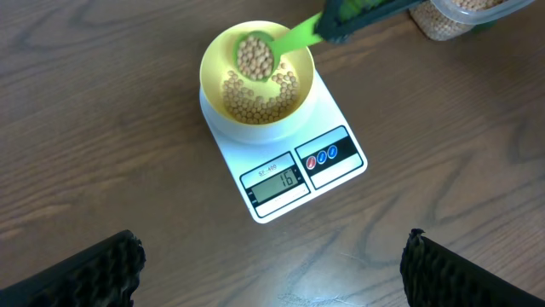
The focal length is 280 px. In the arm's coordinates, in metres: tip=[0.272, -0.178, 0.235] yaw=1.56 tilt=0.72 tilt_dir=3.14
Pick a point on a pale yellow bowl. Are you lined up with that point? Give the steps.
Pale yellow bowl: at (216, 64)
Going straight down, the gripper lands at: (274, 235)
Error right in the image ≈ -0.066 m
Error up in the image ≈ 0.183 m
Image right, in the arm's axes = (cos(yaw), sin(yaw)) = (cos(1.56), sin(1.56)) = (0.011, 1.000)
Image up, in the arm's axes = (-sin(yaw), cos(yaw)) = (-1.000, 0.011)
Move = error right × image right + error up × image up = -0.066 × (0.011, 1.000) + 0.183 × (-1.000, 0.011) = (-0.184, -0.064) m
Goal = tip + move = (0.272, -0.178) + (-0.184, -0.064) = (0.088, -0.242) m
Distance to move = √((-0.184)² + (-0.064)²) = 0.195 m
Lined up (within 0.02 m)? 0.195 ≥ 0.02, so no
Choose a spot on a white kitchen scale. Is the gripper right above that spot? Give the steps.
White kitchen scale: at (288, 170)
Going straight down, the gripper lands at: (274, 235)
Error right in the image ≈ 0.015 m
Error up in the image ≈ 0.073 m
Image right, in the arm's axes = (cos(yaw), sin(yaw)) = (cos(1.56), sin(1.56)) = (0.011, 1.000)
Image up, in the arm's axes = (-sin(yaw), cos(yaw)) = (-1.000, 0.011)
Move = error right × image right + error up × image up = 0.015 × (0.011, 1.000) + 0.073 × (-1.000, 0.011) = (-0.073, 0.016) m
Goal = tip + move = (0.272, -0.178) + (-0.073, 0.016) = (0.199, -0.162) m
Distance to move = √((-0.073)² + 0.016²) = 0.075 m
Lined up (within 0.02 m)? 0.075 ≥ 0.02, so no
